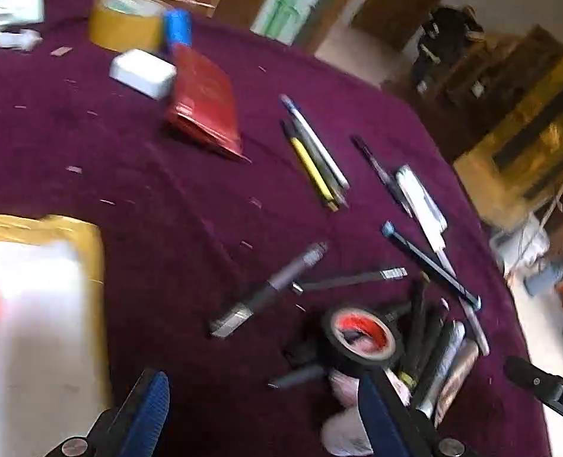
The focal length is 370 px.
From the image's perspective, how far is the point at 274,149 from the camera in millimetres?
391

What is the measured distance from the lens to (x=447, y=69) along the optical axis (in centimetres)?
288.0

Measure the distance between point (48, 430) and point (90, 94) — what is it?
1.007 ft

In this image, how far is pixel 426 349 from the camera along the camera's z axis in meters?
0.299

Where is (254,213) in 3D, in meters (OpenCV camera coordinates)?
(-0.023, -0.013, 0.316)

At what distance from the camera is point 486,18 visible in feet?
12.011

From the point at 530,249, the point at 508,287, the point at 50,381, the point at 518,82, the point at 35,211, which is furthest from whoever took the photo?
the point at 518,82

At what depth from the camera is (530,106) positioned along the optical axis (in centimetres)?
177.1

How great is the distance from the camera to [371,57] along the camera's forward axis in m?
3.703

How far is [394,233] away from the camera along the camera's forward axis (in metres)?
0.388

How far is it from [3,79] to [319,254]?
1.219ft

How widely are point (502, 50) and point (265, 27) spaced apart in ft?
9.315

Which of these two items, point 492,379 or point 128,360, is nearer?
point 128,360

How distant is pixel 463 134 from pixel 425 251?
2.857 m

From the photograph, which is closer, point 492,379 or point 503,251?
point 492,379

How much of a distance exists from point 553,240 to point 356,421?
286.8cm

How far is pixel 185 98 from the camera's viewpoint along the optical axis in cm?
31.3

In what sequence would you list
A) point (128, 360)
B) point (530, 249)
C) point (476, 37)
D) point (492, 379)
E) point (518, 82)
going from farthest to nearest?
point (518, 82), point (476, 37), point (530, 249), point (492, 379), point (128, 360)

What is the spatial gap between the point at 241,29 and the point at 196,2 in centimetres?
56.3

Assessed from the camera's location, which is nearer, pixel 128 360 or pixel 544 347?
pixel 128 360

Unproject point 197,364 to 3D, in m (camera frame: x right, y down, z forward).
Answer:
(-0.052, 0.084, 0.212)

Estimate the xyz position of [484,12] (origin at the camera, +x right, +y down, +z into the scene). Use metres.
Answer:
(2.666, -2.960, 3.643)

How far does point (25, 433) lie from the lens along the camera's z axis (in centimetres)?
13.0
